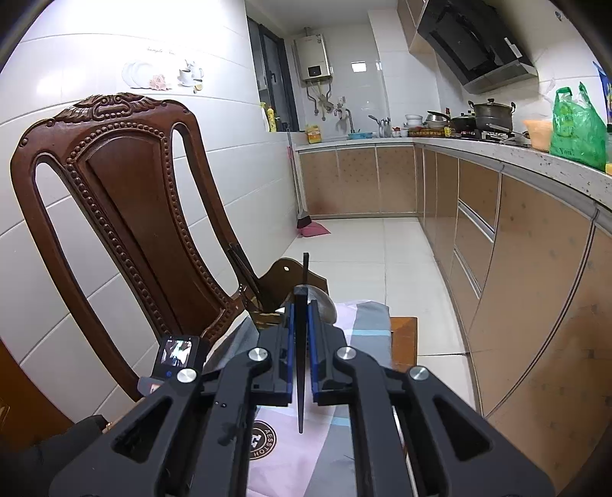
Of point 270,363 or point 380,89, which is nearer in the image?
point 270,363

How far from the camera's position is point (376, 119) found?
208.1cm

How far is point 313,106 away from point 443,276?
7.298 feet

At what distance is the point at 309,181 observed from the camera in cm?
232.6

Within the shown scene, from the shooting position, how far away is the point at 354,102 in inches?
84.74

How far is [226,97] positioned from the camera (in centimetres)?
110.8

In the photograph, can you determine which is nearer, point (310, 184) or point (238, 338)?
point (238, 338)

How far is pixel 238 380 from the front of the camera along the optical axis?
0.064m

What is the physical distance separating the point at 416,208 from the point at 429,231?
0.591 meters

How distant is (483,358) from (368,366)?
850mm

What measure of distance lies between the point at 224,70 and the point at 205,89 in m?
0.273

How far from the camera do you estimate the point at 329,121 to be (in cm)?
234.9

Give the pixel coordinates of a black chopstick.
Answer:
(303, 343)

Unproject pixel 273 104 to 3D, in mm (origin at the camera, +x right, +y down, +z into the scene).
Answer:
(-270, -1323, 1843)

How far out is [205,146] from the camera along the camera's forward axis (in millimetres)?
996

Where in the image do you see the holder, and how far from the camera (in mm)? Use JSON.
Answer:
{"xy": [290, 275], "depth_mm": 437}

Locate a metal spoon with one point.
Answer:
(324, 301)

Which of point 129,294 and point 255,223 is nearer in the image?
point 129,294

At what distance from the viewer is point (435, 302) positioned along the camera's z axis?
1074 millimetres

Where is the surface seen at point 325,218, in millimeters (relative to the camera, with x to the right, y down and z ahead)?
(237, -336, 2475)
